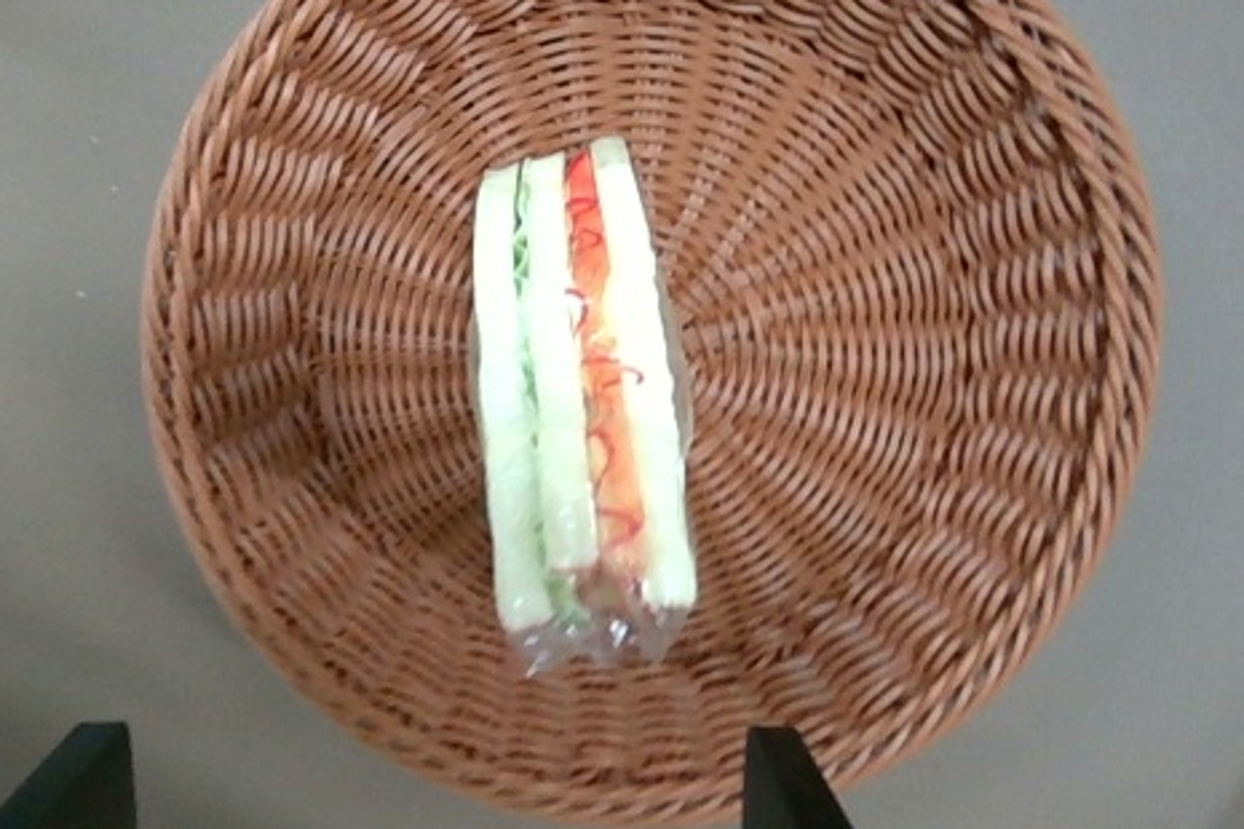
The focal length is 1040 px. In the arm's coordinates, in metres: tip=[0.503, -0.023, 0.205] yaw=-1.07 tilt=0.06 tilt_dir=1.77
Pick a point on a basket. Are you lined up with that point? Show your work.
Basket: at (918, 287)
Spot straight below the gripper: (487, 587)
Offset right in the image: about 0.129 m
Offset up in the image: about 0.065 m
Image right, in the arm's axes = (cos(yaw), sin(yaw)) = (cos(-1.07), sin(-1.07)) = (0.480, -0.877)
Image up, in the arm's axes = (-sin(yaw), cos(yaw)) = (0.877, 0.480)
Move = offset right * image right + offset up * image up = 0.129 * (0.480, -0.877) + 0.065 * (0.877, 0.480) = (0.119, -0.082) m
New position = tip + move = (0.503, -0.023) + (0.119, -0.082) = (0.622, -0.105) m
Distance to move = sqrt(0.119^2 + (-0.082)^2) = 0.145 m
Lined up (within 0.02 m)? 0.145 >= 0.02, so no
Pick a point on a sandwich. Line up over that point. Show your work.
Sandwich: at (579, 410)
Spot straight below the gripper: (487, 587)
Offset right in the image: about 0.021 m
Offset up in the image: about 0.039 m
Image right, in the arm's axes = (cos(yaw), sin(yaw)) = (cos(-1.07), sin(-1.07)) = (0.480, -0.877)
Image up, in the arm's axes = (-sin(yaw), cos(yaw)) = (0.877, 0.480)
Move = offset right * image right + offset up * image up = 0.021 * (0.480, -0.877) + 0.039 * (0.877, 0.480) = (0.044, 0.000) m
New position = tip + move = (0.503, -0.023) + (0.044, 0.000) = (0.547, -0.023) m
Distance to move = sqrt(0.044^2 + 0.000^2) = 0.044 m
Already lined up (within 0.02 m)? 0.044 >= 0.02, so no
